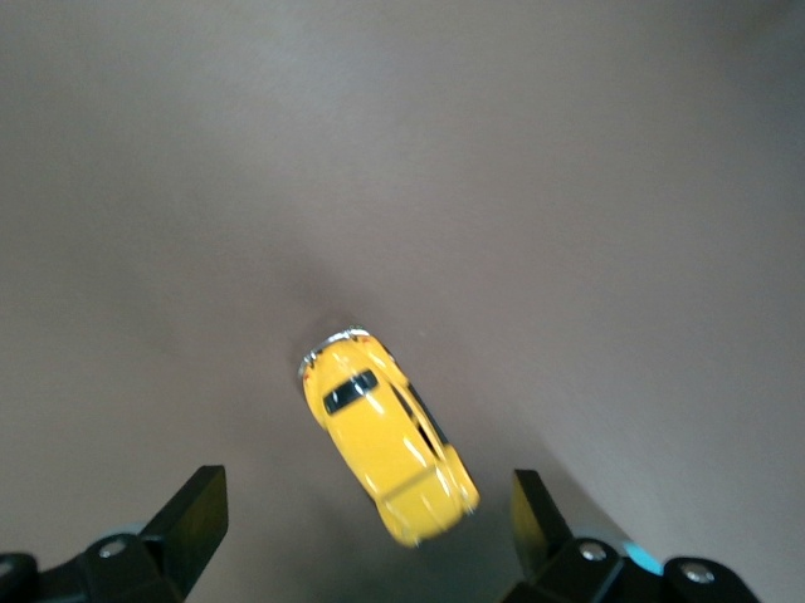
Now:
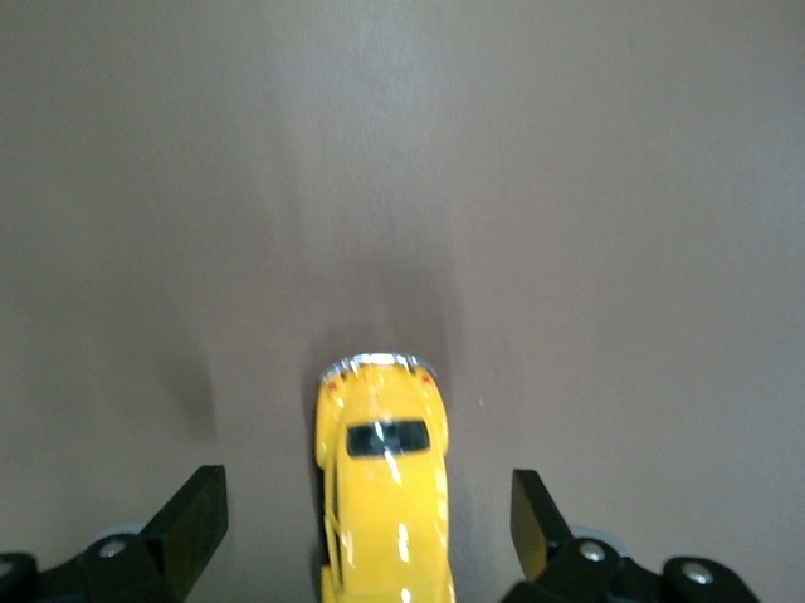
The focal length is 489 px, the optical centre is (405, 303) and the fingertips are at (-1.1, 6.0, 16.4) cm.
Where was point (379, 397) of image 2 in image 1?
[335, 368]
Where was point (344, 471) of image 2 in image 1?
[332, 428]
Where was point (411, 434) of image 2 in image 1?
[363, 383]
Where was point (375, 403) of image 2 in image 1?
[334, 373]
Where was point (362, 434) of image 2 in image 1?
[332, 397]
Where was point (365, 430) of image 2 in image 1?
[332, 394]
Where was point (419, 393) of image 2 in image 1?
[362, 352]
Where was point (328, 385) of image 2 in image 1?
[305, 375]
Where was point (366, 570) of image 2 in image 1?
[384, 485]
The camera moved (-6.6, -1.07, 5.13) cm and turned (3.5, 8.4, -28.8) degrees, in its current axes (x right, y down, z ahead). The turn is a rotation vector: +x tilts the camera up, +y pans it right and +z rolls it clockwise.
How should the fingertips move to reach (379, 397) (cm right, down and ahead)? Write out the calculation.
Match in image 1: (335, 368)
Lens distortion: small
Corrected for the turn = (335, 368) rotated by (-3.5, -8.4, 28.8) degrees = (230, 338)
Shift in x = 230 - 379 = -149 px
Pixels from centre = 230 - 405 = -175 px
Depth = (focal length × move right - pixels from centre × move ahead) / shift = (489 × (-6.6) - (-175) × 5.13) / (-149) = (-3227.4 - (-897.75)) / (-149) = -2329.65 / (-149) = 15.6 cm
Right of the camera = (x - centre x) × depth / focal length = (379 - 405) × 15.6 / 489 = -0.8 cm
Down from the camera = (y - centre y) × depth / focal length = (397 - 303) × 15.6 / 489 = 3.0 cm
Offset = (right, down, depth) - fingertips = (-0.8, 3.0, 15.6) - (-1.1, 6.0, 16.4) = (0.3, -3.0, -0.8) cm
Between the fingers? no
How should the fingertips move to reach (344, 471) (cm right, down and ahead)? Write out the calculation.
Match in image 1: (332, 428)
Lens distortion: small
Corrected for the turn = (332, 428) rotated by (-3.5, -8.4, 28.8) degrees = (195, 393)
Shift in x = 195 - 344 = -149 px
Pixels from centre = 195 - 405 = -210 px
Depth = (focal length × move right - pixels from centre × move ahead) / shift = (489 × (-6.6) - (-210) × 5.13) / (-149) = (-3227.4 - (-1077.3)) / (-149) = -2150.1 / (-149) = 14.4 cm
Right of the camera = (x - centre x) × depth / focal length = (344 - 405) × 14.4 / 489 = -1.8 cm
Down from the camera = (y - centre y) × depth / focal length = (471 - 303) × 14.4 / 489 = 4.9 cm
Offset = (right, down, depth) - fingertips = (-1.8, 4.9, 14.4) - (-1.1, 6.0, 16.4) = (-0.7, -1.1, -2.0) cm
Between the fingers? maybe
